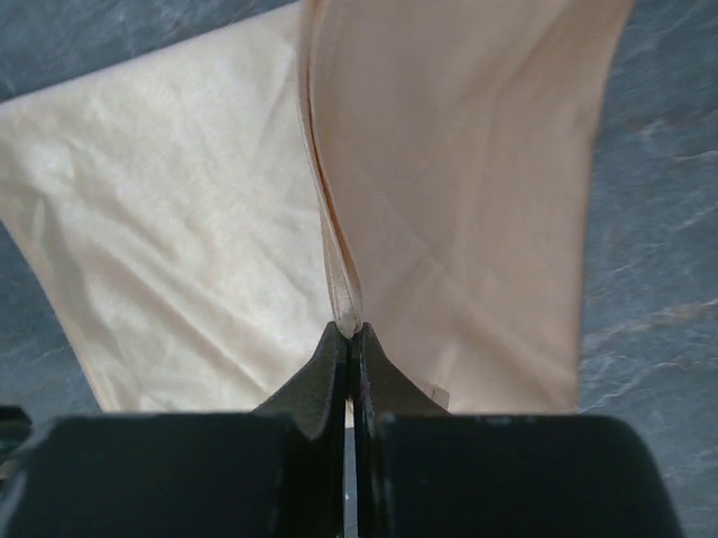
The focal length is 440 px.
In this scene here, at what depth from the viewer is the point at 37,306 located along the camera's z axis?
0.291 metres

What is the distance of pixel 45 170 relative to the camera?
0.259 m

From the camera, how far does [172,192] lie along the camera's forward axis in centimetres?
25.3

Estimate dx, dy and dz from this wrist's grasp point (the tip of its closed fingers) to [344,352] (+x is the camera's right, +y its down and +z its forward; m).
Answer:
(-0.001, 0.001, -0.035)

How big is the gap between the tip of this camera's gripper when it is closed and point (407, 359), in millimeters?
112

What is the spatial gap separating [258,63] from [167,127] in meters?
0.063

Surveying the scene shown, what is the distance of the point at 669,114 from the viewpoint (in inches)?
8.28

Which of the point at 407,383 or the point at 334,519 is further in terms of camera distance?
the point at 407,383

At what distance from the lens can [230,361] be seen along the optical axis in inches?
11.24

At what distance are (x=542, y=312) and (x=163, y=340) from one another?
0.236m

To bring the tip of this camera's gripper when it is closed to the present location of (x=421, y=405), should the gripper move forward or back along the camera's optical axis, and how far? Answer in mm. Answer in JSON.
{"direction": "back", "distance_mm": 67}

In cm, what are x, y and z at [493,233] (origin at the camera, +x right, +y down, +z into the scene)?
(7.2, -1.9, 23.2)

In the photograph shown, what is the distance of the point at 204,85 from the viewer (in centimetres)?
23.2

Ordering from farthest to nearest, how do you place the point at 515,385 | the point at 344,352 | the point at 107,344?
the point at 107,344, the point at 515,385, the point at 344,352

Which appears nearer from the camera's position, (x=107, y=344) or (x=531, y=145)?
(x=531, y=145)

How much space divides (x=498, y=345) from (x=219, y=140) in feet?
0.638

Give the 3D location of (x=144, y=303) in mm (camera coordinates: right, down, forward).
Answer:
(-136, 21, 280)

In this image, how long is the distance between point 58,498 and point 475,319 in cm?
23.4

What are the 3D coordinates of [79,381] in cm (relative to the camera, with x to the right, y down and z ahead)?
(-19.6, 7.9, 30.7)

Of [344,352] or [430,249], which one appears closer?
[344,352]

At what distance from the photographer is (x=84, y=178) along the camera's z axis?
0.257m

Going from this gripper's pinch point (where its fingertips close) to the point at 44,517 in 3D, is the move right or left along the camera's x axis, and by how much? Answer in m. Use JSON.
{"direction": "left", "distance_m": 0.019}

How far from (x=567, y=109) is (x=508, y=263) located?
82 millimetres

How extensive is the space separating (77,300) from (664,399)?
1.219ft

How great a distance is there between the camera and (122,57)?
232 mm

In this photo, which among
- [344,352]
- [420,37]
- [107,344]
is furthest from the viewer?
[107,344]

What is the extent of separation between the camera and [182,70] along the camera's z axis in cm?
23.0
